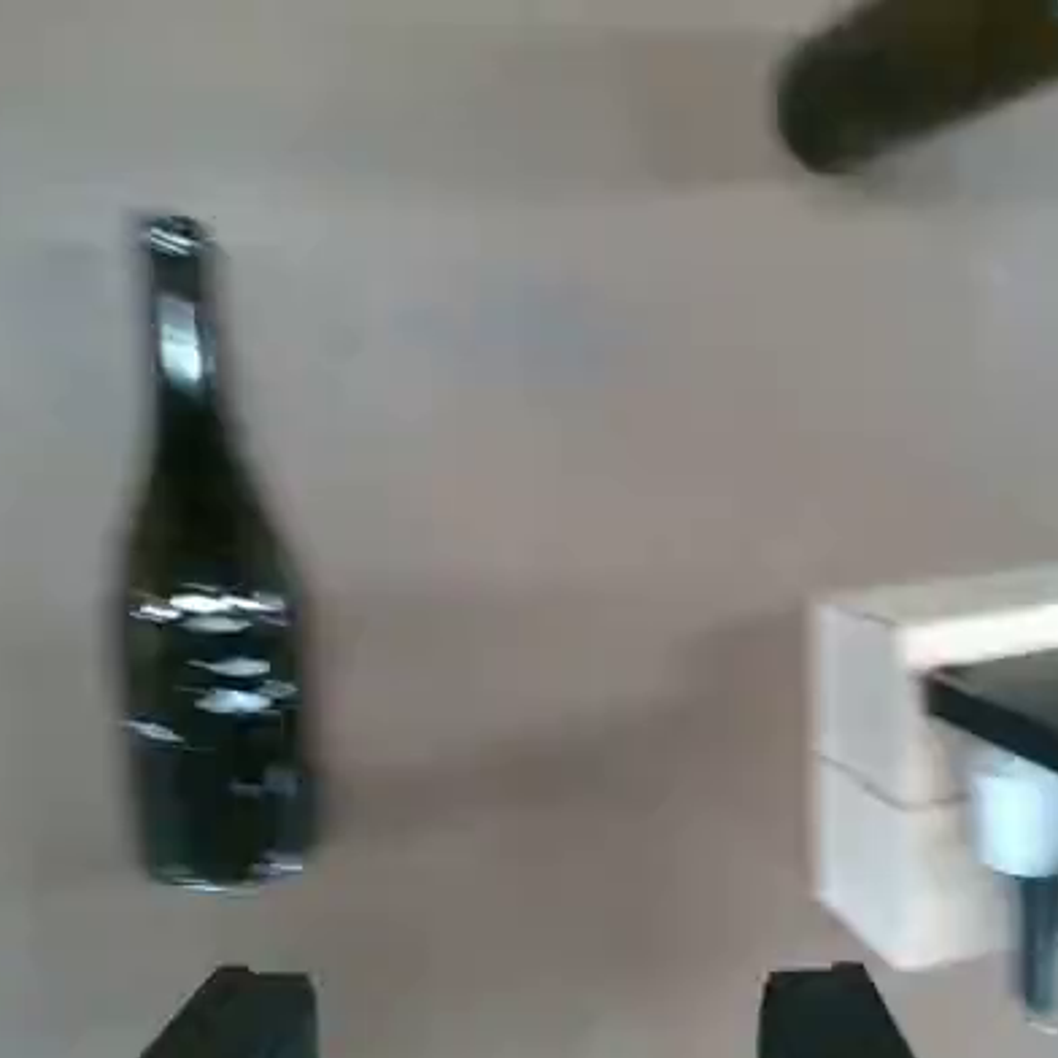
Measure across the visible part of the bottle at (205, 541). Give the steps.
Real size ~ 29.5 cm
Edge pixels: (184, 220), (228, 888)
Size in the image = sqrt((228 - 184)**2 + (888 - 220)**2) = 669 px
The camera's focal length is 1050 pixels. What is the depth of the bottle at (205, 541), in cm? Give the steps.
Depth = focal length * real size / size in the image = 1050 * 29.5 / 669 = 46.3 cm
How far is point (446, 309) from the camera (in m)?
0.524
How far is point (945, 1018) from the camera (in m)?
0.728
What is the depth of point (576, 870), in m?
0.616
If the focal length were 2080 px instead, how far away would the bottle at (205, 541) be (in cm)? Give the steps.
Depth = focal length * real size / size in the image = 2080 * 29.5 / 669 = 91.7 cm
